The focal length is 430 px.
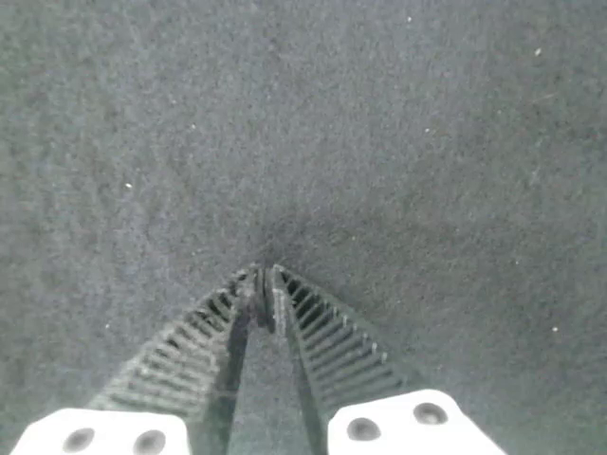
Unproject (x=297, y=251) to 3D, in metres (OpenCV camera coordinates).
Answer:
(0.000, 0.010, 0.135)

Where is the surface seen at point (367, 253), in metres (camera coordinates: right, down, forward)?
(0.022, 0.010, 0.135)

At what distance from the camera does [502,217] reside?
13.3cm

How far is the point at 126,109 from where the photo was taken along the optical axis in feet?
0.42

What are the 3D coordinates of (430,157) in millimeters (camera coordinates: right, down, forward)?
(40, -19, 131)

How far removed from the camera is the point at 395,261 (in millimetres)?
136

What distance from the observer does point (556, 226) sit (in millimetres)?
134

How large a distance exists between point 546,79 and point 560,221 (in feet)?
0.14

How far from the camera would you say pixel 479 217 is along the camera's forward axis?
13.3 centimetres

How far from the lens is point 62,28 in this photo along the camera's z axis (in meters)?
0.12

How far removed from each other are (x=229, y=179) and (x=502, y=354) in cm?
10.5

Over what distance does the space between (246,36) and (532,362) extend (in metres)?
0.14

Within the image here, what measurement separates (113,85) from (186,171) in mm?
32

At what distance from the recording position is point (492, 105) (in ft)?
0.42

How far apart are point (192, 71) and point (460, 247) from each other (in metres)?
0.10

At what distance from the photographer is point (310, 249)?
0.14 metres

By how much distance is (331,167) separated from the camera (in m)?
0.13

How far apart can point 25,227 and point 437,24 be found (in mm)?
137
